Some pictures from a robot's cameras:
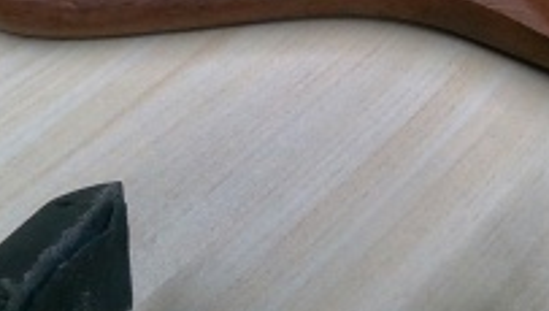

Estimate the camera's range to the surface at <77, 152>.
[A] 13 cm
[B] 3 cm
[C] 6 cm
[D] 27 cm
A
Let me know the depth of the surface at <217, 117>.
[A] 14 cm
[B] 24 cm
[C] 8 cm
A
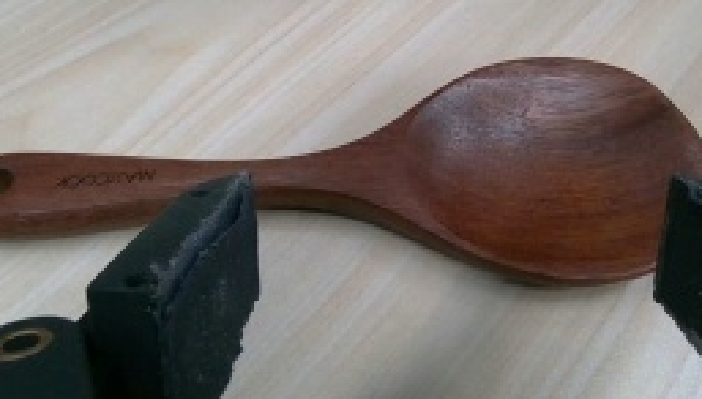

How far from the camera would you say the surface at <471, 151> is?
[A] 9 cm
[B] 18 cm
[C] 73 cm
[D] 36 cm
B
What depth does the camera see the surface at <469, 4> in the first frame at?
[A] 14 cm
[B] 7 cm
A
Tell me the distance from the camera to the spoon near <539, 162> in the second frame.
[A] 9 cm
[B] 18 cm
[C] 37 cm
B
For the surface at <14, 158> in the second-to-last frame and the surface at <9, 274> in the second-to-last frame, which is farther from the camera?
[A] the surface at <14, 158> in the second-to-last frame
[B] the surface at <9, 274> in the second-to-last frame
A
